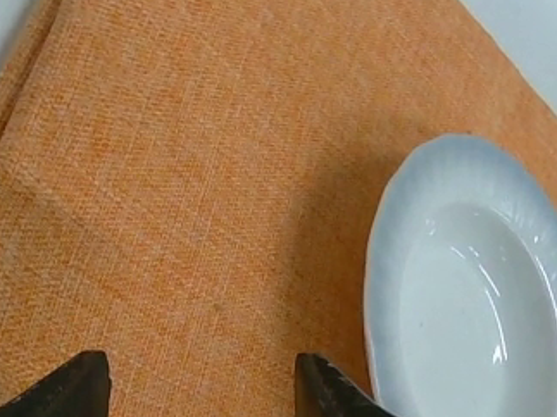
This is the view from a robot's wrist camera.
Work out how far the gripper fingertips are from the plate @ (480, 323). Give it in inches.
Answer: 8.5 in
